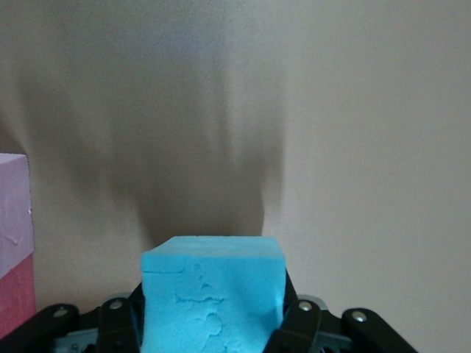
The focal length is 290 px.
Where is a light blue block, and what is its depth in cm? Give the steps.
Location: (213, 290)
Endpoints: (144, 294), (283, 294)
Size in pixels = 283 - 144 = 139 px
True size ~ 5.8 cm
Depth = focal length * true size / size in pixels = 290 * 5.8 / 139 = 12.1 cm
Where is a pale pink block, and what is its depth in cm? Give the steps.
Location: (17, 244)
Endpoints: (16, 154), (16, 265)
Size in pixels = 265 - 154 = 111 px
True size ~ 6.2 cm
Depth = focal length * true size / size in pixels = 290 * 6.2 / 111 = 16.2 cm
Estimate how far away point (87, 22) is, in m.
0.149
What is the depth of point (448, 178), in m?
0.200
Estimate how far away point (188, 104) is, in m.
0.166
